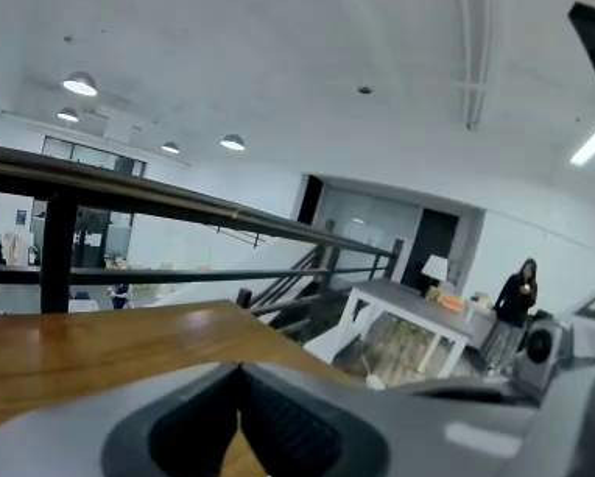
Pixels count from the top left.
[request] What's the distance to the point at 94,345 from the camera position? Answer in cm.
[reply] approx. 26.7 centimeters
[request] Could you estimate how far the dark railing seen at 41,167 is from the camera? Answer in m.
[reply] approx. 0.216 meters
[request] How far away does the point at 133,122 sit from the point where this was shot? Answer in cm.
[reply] approx. 472.8 centimeters
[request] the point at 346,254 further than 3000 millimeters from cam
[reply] yes
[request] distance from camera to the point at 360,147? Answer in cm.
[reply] approx. 441.1 centimeters
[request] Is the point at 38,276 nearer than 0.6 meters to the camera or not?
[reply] yes
